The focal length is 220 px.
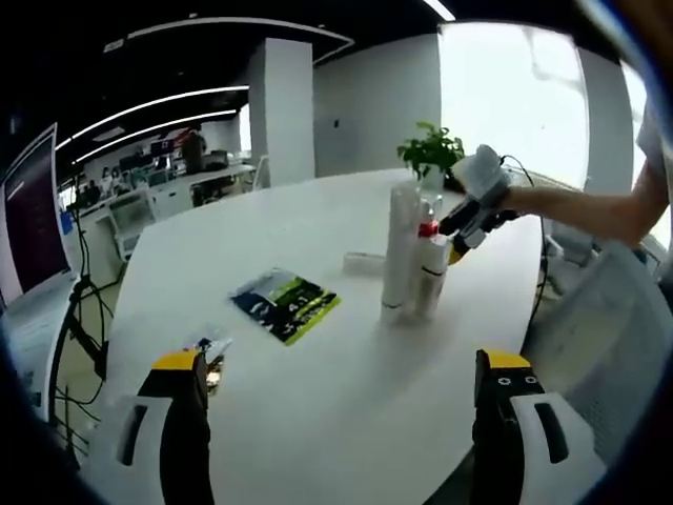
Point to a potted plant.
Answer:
(431,153)

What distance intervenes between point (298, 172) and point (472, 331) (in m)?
3.084

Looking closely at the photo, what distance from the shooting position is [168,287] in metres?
0.359

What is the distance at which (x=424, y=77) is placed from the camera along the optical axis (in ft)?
6.363

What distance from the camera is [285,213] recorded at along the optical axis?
0.724 metres

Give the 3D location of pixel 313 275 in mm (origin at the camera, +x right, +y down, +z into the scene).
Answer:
(-51, 40, 407)

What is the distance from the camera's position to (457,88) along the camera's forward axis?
5.712ft

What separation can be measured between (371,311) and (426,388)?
0.143m

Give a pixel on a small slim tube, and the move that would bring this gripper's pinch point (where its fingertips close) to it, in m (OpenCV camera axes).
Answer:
(363, 260), offset (0.043, -0.037, 0.292)

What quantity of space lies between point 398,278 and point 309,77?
3362 millimetres

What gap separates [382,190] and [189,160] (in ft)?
11.750

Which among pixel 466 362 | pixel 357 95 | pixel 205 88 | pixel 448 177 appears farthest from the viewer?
pixel 205 88

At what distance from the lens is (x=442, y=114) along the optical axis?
202.5cm

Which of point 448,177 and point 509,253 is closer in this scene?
point 509,253

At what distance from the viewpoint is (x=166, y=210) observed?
1.652m

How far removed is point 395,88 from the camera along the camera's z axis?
2.263m

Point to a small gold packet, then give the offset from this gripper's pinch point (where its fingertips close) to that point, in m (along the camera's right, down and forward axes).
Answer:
[210, 358], offset (-0.169, 0.087, 0.108)

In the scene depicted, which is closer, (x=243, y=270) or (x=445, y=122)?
(x=243, y=270)

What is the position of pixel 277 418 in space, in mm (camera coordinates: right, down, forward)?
(-66, 169, 177)

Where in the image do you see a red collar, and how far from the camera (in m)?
[428, 228], 0.264 m

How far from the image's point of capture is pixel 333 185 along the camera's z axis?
1094 mm

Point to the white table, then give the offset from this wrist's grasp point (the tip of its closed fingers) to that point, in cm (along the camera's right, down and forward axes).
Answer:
(315, 379), offset (-2.6, 9.2, 9.9)

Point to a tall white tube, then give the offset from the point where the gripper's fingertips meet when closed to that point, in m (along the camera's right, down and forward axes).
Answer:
(396, 253), offset (0.063, -0.051, 0.117)
